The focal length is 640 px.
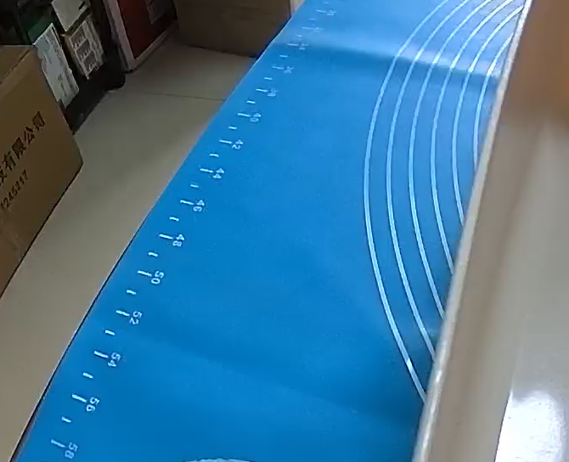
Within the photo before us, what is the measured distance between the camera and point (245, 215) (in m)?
0.284

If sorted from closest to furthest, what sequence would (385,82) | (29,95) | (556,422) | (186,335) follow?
1. (556,422)
2. (186,335)
3. (385,82)
4. (29,95)

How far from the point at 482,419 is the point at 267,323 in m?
0.091

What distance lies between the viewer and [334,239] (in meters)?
0.268

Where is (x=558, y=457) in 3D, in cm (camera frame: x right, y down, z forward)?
(9.4, 7.8, 19.4)

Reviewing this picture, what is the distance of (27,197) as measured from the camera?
88.8 centimetres

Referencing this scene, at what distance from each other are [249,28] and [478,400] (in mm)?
979

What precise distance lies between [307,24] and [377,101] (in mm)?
87

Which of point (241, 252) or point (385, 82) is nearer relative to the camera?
point (241, 252)

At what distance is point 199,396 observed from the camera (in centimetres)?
23.3

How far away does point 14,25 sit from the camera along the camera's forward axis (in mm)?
864

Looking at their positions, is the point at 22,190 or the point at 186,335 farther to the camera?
the point at 22,190

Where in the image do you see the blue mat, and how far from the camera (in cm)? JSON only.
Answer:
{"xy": [273, 254], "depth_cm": 26.8}

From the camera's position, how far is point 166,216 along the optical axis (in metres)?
0.290

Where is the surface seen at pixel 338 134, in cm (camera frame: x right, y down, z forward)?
(2.5, -4.7, 30.8)

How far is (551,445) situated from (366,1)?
292mm

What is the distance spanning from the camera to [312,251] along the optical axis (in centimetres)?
26.6

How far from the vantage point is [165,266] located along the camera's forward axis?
27.3 centimetres
